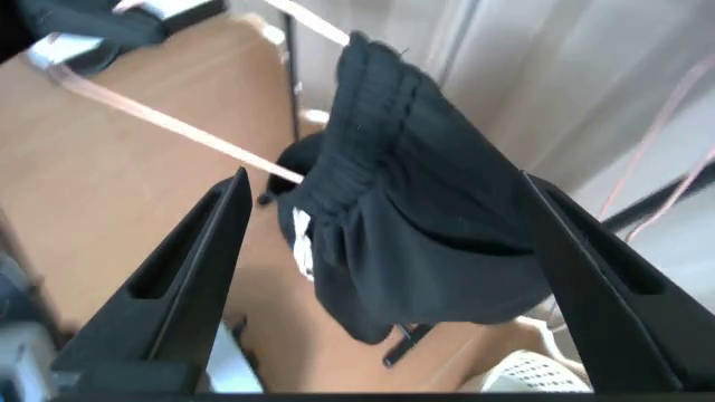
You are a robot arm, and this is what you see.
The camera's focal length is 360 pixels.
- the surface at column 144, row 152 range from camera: 136 centimetres.
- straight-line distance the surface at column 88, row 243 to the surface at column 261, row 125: 75 centimetres.
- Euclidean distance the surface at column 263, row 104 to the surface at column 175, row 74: 41 centimetres.
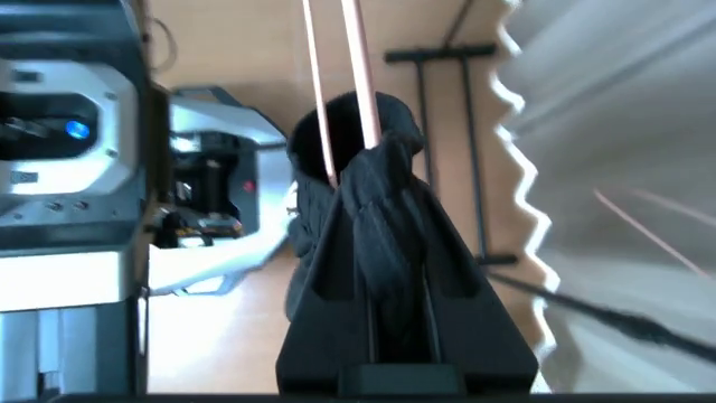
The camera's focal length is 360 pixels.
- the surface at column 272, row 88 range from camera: 121 centimetres.
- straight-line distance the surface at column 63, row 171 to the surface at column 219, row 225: 72 centimetres.
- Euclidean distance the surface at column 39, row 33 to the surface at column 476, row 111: 114 centimetres.
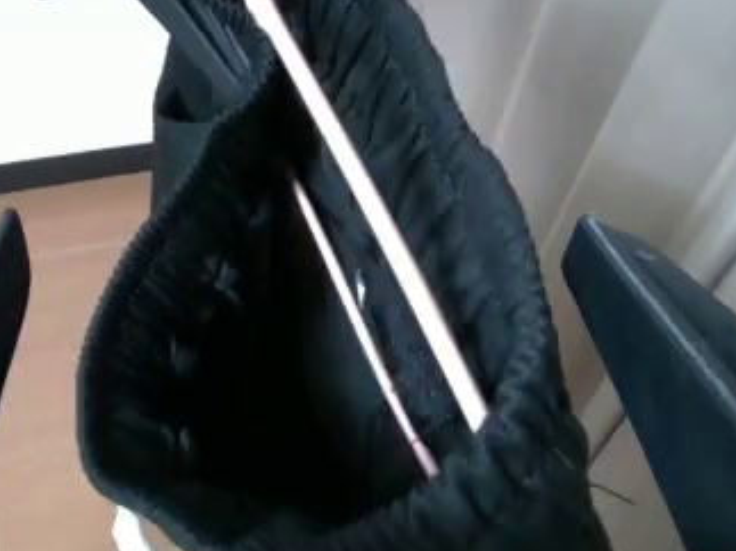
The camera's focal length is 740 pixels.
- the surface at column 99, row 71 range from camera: 161 centimetres.
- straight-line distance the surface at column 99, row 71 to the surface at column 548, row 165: 113 centimetres.
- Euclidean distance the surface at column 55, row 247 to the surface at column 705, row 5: 135 centimetres.
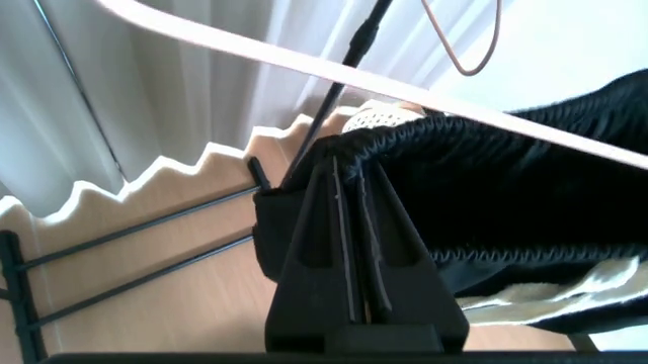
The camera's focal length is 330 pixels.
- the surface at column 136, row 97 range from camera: 78 centimetres.
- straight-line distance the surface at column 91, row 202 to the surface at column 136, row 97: 47 centimetres.
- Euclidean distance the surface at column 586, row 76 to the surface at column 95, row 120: 145 centimetres.
